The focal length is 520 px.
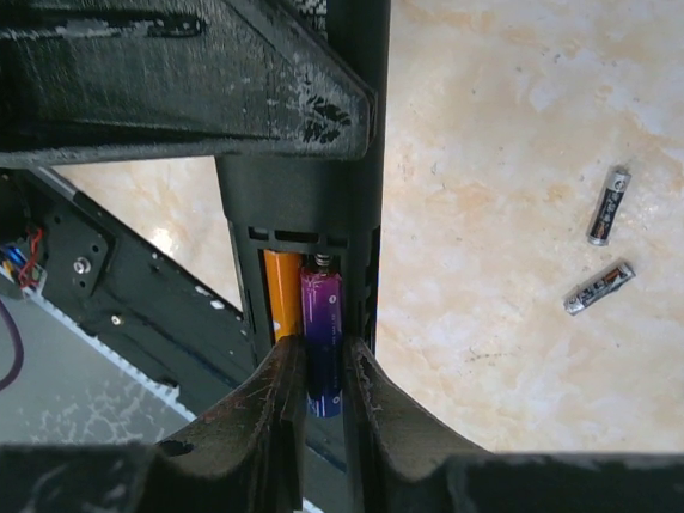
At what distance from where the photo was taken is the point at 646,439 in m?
0.337

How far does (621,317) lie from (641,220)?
6.2 centimetres

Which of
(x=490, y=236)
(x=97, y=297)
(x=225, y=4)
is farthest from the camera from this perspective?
(x=97, y=297)

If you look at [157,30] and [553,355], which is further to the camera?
[553,355]

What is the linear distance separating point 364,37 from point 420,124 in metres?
0.221

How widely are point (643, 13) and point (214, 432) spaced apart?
288 millimetres

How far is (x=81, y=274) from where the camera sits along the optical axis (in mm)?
429

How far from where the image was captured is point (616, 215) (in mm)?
295

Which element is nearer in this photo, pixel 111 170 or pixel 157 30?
pixel 157 30

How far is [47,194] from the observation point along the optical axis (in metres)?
0.413

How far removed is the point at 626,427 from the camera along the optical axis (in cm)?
33.8

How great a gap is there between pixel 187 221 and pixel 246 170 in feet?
0.942

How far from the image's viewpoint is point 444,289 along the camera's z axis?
344mm

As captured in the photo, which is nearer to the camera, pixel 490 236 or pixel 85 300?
pixel 490 236

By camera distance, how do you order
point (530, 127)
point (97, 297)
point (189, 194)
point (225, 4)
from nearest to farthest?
point (225, 4)
point (530, 127)
point (189, 194)
point (97, 297)

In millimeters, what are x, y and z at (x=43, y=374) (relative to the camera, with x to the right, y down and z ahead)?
(-294, 117, 499)

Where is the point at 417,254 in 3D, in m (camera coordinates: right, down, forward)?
(0.050, -0.001, 0.341)

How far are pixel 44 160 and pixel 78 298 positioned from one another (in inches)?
15.31

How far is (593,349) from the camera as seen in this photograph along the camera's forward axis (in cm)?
32.7

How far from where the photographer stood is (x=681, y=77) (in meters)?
0.263

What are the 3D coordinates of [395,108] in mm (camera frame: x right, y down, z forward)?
(32, -88, 312)

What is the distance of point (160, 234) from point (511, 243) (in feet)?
0.848

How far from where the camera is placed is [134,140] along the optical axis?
0.328ft
